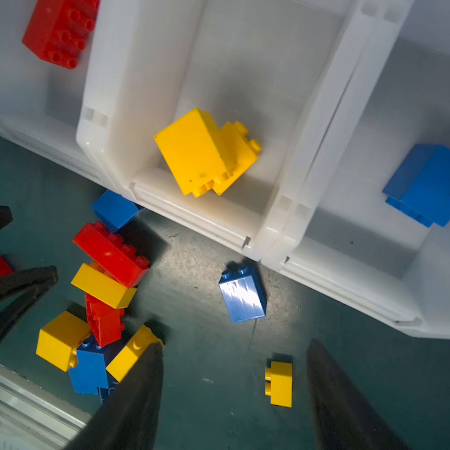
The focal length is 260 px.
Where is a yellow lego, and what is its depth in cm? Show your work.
Location: (66, 331)
Opposite edges: (42, 327), (77, 348)
Span in pixels = √((77 − 42)² + (348 − 327)²) = 41 px
Physical span ≈ 4.1 cm
Depth = focal length × physical span ÷ span in pixels = 260 × 4.1 ÷ 41 = 26.0 cm
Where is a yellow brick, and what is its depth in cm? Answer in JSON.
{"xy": [279, 373], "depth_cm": 23.5}
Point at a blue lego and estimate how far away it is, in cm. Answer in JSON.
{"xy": [436, 179], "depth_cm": 15.8}
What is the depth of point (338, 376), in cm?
7.4
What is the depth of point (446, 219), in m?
0.161
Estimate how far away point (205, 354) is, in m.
0.263
